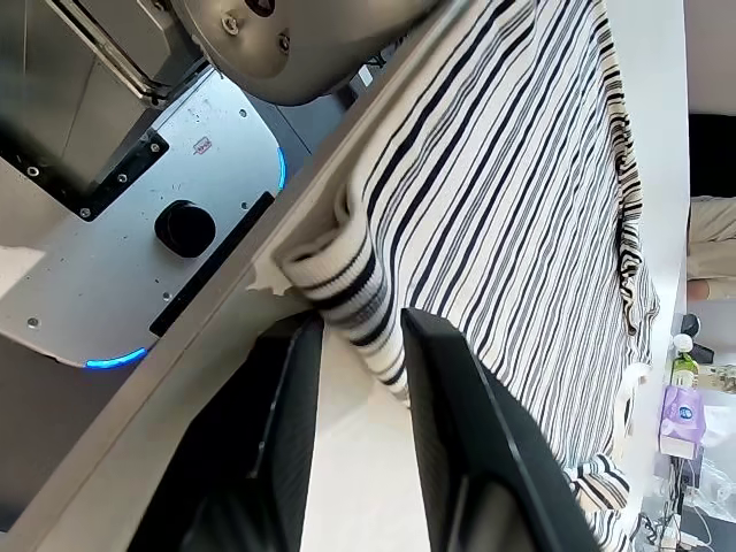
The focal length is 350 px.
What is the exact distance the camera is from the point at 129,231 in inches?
22.66

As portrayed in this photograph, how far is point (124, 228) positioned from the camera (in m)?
0.570

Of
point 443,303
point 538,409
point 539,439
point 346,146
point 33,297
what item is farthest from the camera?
point 33,297

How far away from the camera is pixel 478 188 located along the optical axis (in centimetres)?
14.3

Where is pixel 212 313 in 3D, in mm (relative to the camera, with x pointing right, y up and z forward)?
(-36, -4, 81)

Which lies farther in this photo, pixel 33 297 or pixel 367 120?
pixel 33 297

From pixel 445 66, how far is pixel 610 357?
0.311 m

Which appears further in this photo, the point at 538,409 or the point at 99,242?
the point at 99,242

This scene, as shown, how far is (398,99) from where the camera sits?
4.04 inches

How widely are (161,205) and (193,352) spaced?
637 millimetres

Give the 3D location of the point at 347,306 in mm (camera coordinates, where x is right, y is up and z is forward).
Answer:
(-5, -2, 90)

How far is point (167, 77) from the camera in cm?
17.3

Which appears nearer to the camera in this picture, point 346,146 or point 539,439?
point 539,439

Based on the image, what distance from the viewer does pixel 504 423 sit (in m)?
0.060

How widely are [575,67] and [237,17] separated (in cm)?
19.4

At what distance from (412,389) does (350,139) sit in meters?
0.067

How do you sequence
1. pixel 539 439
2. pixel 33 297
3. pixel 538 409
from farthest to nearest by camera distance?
pixel 33 297, pixel 538 409, pixel 539 439

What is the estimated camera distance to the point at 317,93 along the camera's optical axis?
141mm

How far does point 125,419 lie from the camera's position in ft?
0.244

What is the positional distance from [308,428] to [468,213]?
0.333ft

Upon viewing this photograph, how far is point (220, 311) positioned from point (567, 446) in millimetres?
271

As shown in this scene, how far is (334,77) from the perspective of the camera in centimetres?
12.9

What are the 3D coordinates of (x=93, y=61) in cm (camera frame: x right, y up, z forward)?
(-14.1, 12.1, 17.7)
